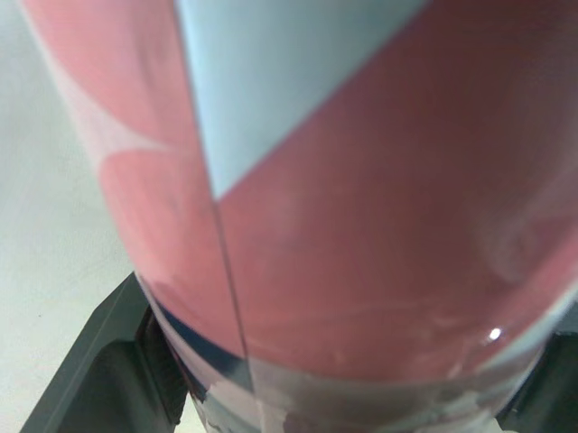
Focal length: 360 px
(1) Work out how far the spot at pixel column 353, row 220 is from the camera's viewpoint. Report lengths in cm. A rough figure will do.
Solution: About 7 centimeters from the camera.
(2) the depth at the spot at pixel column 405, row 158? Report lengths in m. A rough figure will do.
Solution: Roughly 0.07 meters.
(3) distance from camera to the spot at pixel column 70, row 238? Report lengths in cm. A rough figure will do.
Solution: Roughly 12 centimeters.
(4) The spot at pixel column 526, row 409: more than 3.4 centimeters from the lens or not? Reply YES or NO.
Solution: YES
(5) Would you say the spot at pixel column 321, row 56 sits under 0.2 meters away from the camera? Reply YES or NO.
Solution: YES
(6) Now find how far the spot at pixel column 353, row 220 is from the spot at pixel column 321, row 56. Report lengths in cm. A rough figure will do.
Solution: Approximately 3 centimeters.
